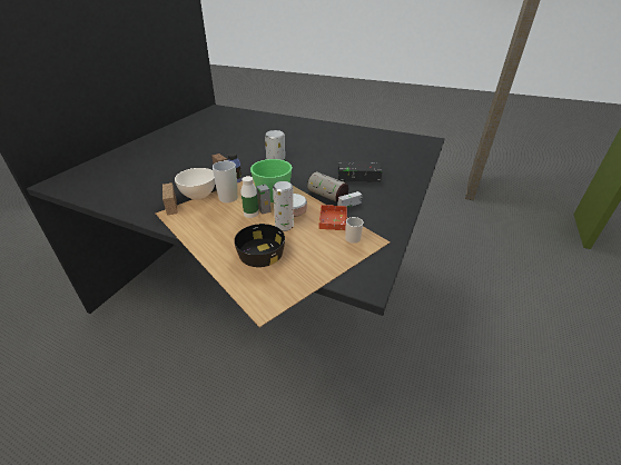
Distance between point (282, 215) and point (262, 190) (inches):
4.4
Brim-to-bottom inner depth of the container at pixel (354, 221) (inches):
2.1
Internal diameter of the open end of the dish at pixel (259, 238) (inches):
4.9
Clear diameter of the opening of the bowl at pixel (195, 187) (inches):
4.8
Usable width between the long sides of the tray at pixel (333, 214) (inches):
2.9
